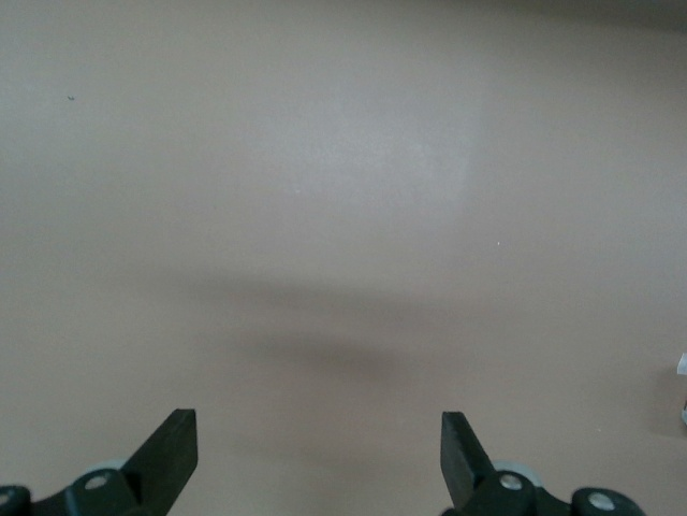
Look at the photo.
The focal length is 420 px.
Query: Tell me the distance from the camera to the surface at (436, 98). Answer in a sentence.
Result: The camera sees the surface at (436, 98) at a depth of 53.2 cm.
Query: Tell me the distance from the camera to the surface at (662, 229). Answer in a sentence.
Result: Looking through the camera, the surface at (662, 229) is about 55.6 cm away.
Query: Is the surface at (170, 473) further back in the scene than the surface at (526, 378)? (Y/N)
Result: N
Query: what is distance of the surface at (113, 463) to the camera
Answer in a sentence.
Result: The camera sees the surface at (113, 463) at a depth of 59.6 cm.
Query: What's the depth of the surface at (147, 143) in this frame? Answer in a sentence.
Result: The surface at (147, 143) lies at roughly 53.9 cm from the camera.
Query: please estimate depth for the surface at (267, 233)
Answer in a sentence.
Result: From the viewpoint of this photo, the surface at (267, 233) is 55.4 cm away.
